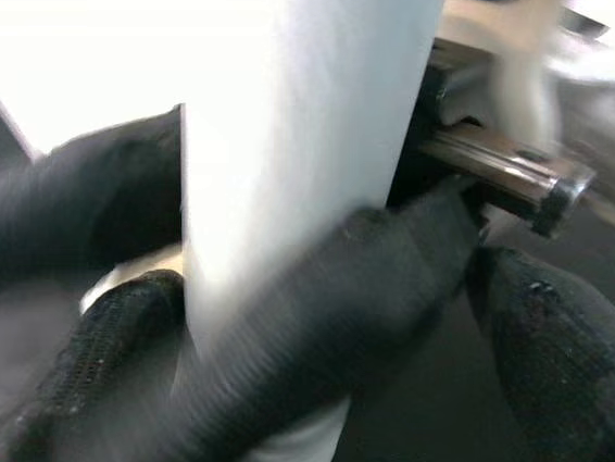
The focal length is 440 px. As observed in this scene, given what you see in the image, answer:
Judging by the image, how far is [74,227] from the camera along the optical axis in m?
0.070

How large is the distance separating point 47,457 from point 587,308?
0.255 feet

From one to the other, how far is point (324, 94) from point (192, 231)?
0.030 metres

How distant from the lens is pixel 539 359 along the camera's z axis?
7.0 cm

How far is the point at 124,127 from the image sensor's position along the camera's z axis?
7.3 centimetres

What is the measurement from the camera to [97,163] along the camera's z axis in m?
0.068

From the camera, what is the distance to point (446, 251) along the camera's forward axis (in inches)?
2.71

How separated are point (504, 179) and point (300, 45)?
4.6 cm

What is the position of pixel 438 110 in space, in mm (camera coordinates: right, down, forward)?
(23, -21, 78)

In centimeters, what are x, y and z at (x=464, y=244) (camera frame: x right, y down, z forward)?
(2.6, 0.2, 7.3)

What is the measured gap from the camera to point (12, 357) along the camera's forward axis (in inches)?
6.87

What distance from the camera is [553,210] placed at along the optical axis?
0.080 metres

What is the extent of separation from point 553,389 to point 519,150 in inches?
1.60

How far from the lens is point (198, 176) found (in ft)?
0.214

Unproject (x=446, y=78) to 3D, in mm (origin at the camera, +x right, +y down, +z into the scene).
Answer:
(24, -26, 77)

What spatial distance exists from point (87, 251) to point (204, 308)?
21 mm

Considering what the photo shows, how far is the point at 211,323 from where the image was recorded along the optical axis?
2.99 inches

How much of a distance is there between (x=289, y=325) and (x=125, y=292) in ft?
0.113
